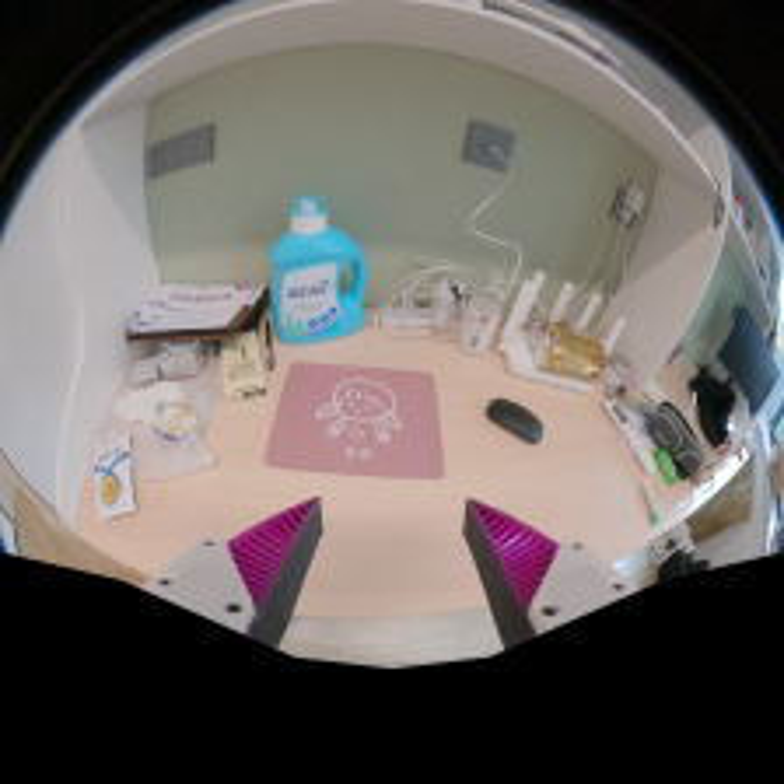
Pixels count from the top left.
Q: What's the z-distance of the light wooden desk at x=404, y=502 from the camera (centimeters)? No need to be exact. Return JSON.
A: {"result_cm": 39}
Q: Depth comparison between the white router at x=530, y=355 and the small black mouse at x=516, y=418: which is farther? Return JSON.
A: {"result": "white router"}
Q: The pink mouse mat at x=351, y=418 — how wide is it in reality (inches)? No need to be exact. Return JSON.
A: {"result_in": 10}
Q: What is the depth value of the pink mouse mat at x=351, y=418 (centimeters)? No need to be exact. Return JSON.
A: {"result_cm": 48}
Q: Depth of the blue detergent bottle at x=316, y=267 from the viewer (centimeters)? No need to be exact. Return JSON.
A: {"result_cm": 46}
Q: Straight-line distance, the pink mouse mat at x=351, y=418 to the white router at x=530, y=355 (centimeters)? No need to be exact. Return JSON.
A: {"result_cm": 39}
